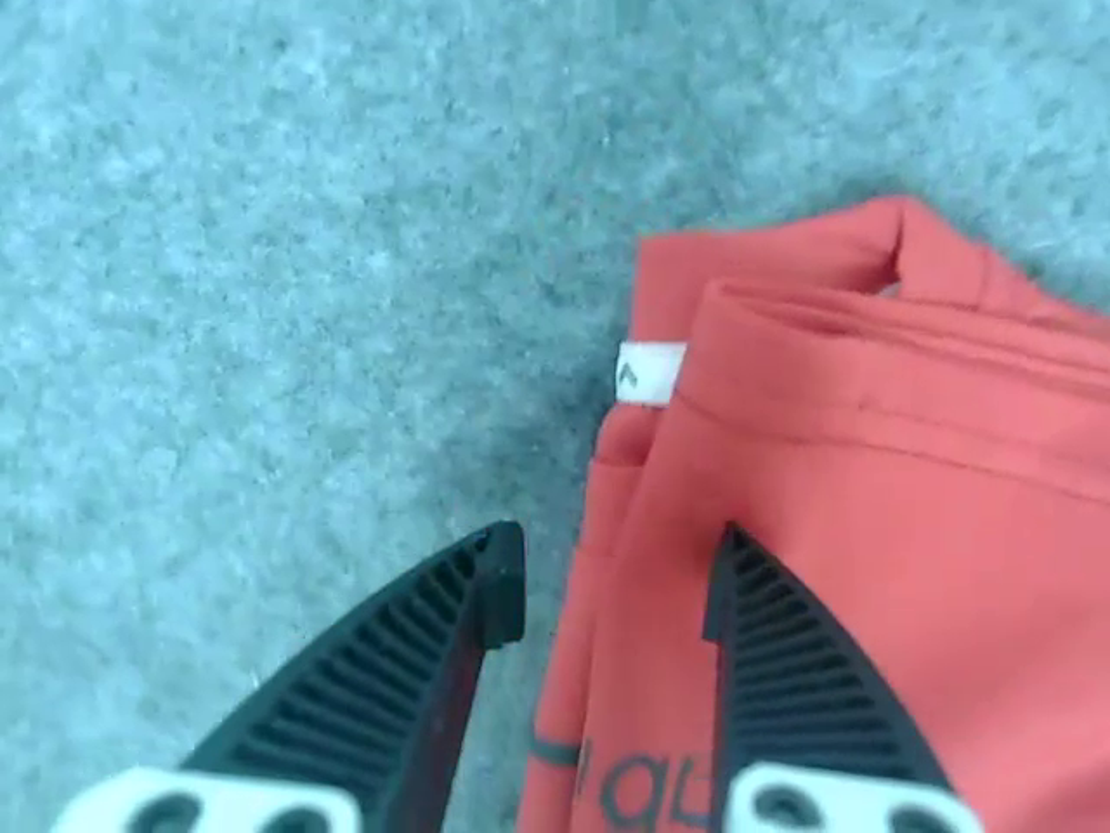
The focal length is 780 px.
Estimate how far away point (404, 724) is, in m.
0.088
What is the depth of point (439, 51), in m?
0.152
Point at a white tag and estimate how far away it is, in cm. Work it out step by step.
Pixel: (649, 368)
Edges: (649, 404), (651, 342)
Size in the image = sqrt((651 - 649)^2 + (404 - 342)^2) = 62 px
True size: about 1.1 cm
Distance = focal length * true size / size in the image = 780 * 1.1 / 62 = 13.8 cm
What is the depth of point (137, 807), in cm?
7.1
